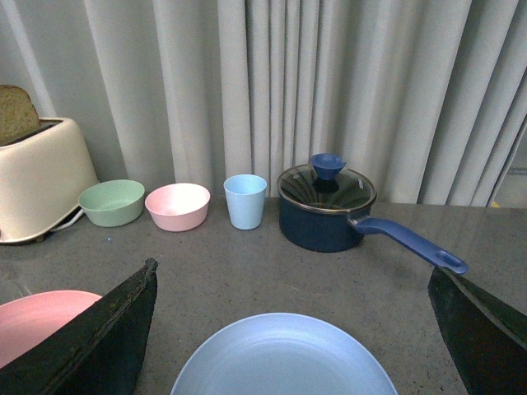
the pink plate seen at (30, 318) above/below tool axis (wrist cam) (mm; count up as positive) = -254
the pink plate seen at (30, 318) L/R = left
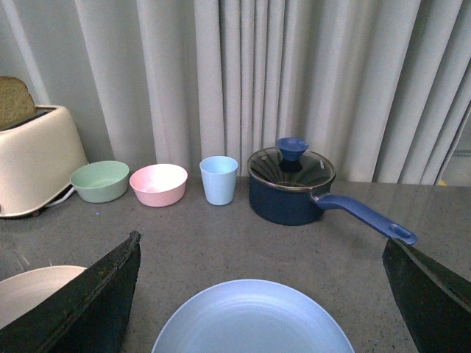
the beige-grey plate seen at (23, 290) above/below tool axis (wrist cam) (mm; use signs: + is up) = -257
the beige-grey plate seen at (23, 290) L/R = left
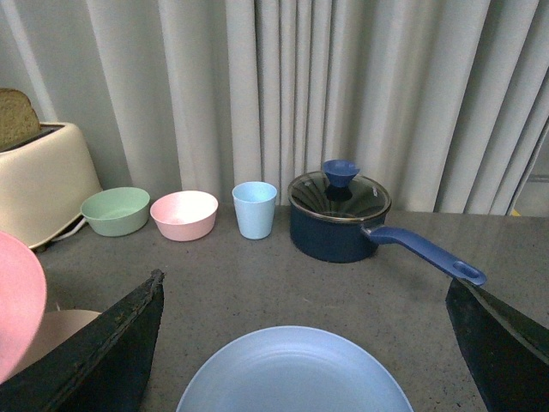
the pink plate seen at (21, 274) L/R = left
